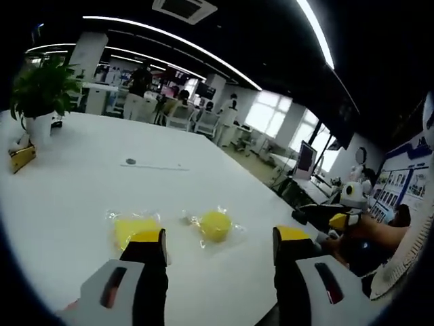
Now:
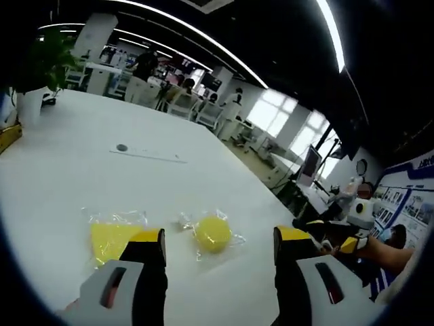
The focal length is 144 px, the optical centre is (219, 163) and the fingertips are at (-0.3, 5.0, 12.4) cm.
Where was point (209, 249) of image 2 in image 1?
[213, 239]
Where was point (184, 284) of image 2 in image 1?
[189, 270]
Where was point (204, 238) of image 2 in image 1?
[208, 230]
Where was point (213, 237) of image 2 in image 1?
[214, 227]
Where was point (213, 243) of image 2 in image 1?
[217, 232]
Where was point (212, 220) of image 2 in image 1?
[214, 214]
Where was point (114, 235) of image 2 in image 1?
[134, 226]
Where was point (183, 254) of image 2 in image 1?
[190, 244]
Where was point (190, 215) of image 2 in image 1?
[194, 211]
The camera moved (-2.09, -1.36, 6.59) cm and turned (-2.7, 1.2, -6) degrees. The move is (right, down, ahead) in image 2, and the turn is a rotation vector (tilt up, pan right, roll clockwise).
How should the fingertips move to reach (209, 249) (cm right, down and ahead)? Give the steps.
Same point in image 1: (213, 239)
Lens distortion: too large to triangulate
Estimated depth ≈ 26.2 cm
Right of the camera ≈ -2.1 cm
Down from the camera ≈ 18.1 cm
Offset = (right, down, depth) - fingertips = (-2.1, 18.1, 26.2) - (-0.3, 5.0, 12.4) = (-1.8, 13.1, 13.8) cm
Would the fingertips close on that exact spot? no
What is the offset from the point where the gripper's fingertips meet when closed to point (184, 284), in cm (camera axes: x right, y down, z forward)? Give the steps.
Same point in image 1: (189, 270)
Lens distortion: too large to triangulate
Estimated depth ≈ 17.3 cm
Right of the camera ≈ -6.0 cm
Down from the camera ≈ 20.4 cm
Offset = (right, down, depth) - fingertips = (-6.0, 20.4, 17.3) - (-0.3, 5.0, 12.4) = (-5.7, 15.4, 4.9) cm
Would the fingertips close on that exact spot? no
